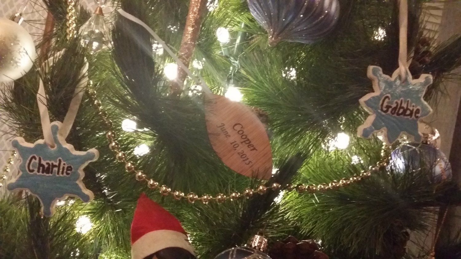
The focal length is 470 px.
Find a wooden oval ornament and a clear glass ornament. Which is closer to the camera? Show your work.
Wooden oval ornament: at (238, 136), depth ≈ 42.8 cm
Clear glass ornament: at (96, 32), depth ≈ 47.7 cm
Comparison: 42.8 < 47.7
Closer: wooden oval ornament
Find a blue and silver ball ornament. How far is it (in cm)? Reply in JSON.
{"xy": [421, 160], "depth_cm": 45.4}
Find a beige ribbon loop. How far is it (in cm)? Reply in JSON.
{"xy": [71, 108], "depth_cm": 39.0}
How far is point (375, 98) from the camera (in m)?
0.41
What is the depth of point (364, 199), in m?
0.44
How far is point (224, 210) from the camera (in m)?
0.42
